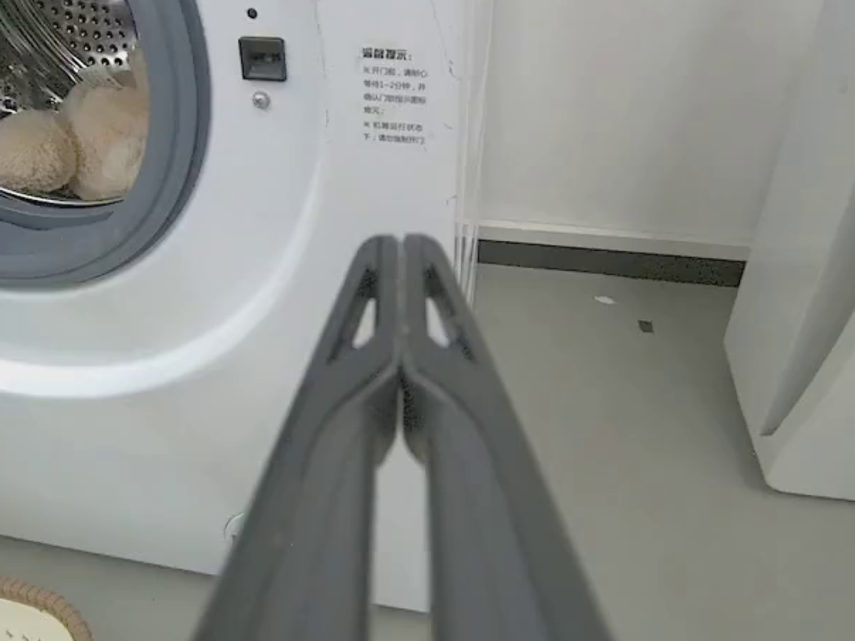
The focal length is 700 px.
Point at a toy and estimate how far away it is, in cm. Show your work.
Location: (65, 143)
Opposite edges: (16, 190), (31, 109)
Size in the image = √((31 − 16)² + (190 − 109)²) = 82 px
Physical size ≈ 6.4 cm
Distance = focal length × physical size / size in the image = 700 × 6.4 / 82 = 54.6 cm
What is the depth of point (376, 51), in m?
0.312
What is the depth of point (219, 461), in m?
0.496
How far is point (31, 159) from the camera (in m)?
0.537
